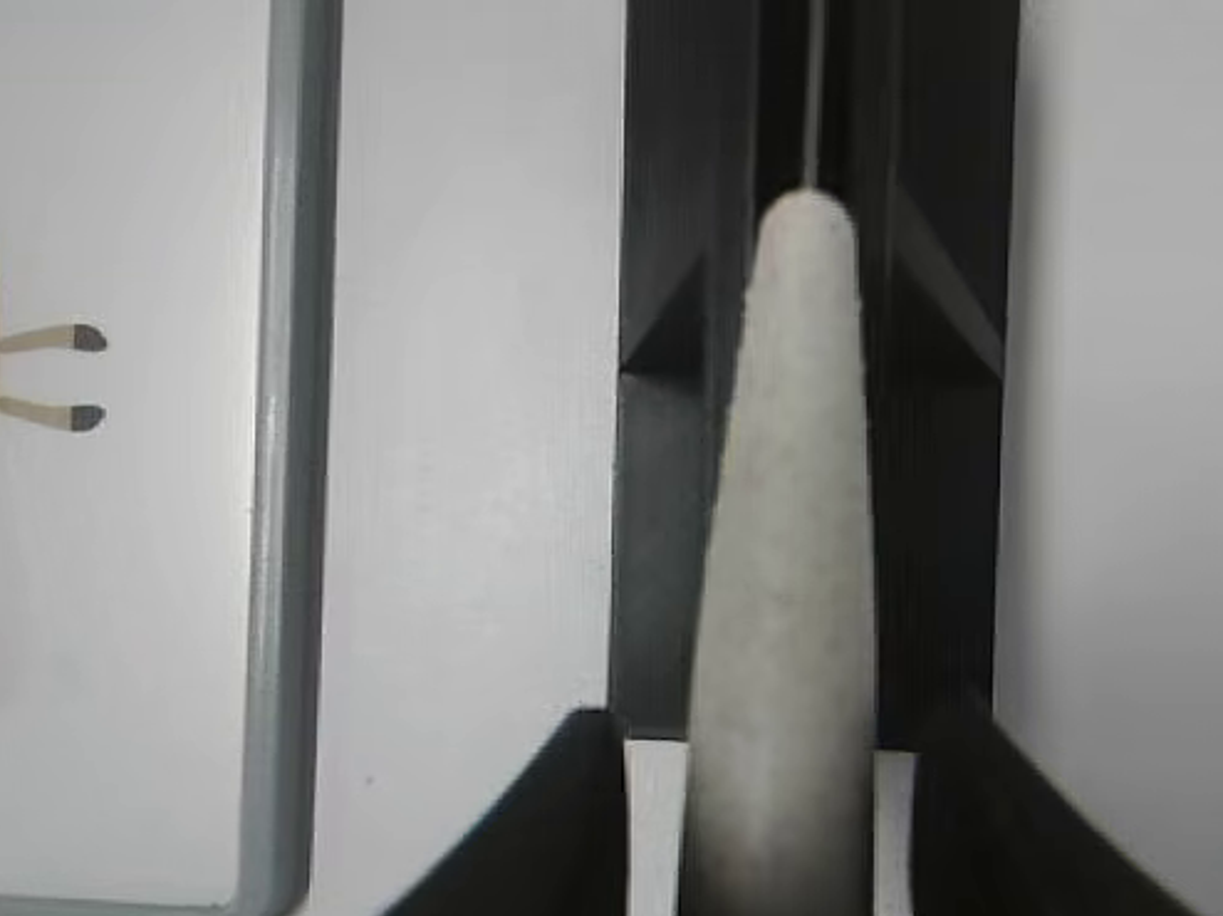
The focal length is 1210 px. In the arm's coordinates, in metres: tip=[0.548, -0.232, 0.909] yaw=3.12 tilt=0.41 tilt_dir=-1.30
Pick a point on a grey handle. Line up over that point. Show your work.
Grey handle: pixel (781, 622)
Going straight down, the gripper lands at: (773, 803)
Error right in the image ~ 0.002 m
Error up in the image ~ 0.019 m
Image right, in the arm's axes = (cos(yaw), sin(yaw)) = (cos(3.12), sin(3.12)) = (-1.000, 0.022)
Image up, in the arm's axes = (-sin(yaw), cos(yaw)) = (-0.022, -1.000)
Move = error right * image right + error up * image up = 0.002 * (-1.000, 0.022) + 0.019 * (-0.022, -1.000) = (-0.002, -0.019) m
New position = tip + move = (0.548, -0.232) + (-0.002, -0.019) = (0.546, -0.251) m
Distance to move = sqrt((-0.002)**2 + (-0.019)**2) = 0.019 m
Lined up before moving (within 0.02 m)? 0.019 < 0.02, so yes
